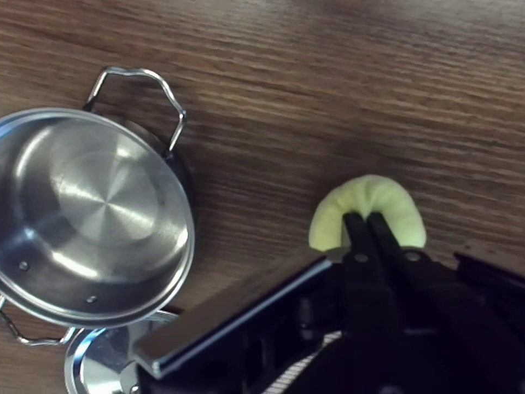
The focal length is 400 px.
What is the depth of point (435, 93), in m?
0.167
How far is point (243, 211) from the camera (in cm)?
18.7
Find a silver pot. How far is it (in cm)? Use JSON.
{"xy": [73, 220], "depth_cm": 18.7}
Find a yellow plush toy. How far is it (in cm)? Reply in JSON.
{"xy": [372, 193], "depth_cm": 16.3}
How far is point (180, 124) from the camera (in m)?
0.172
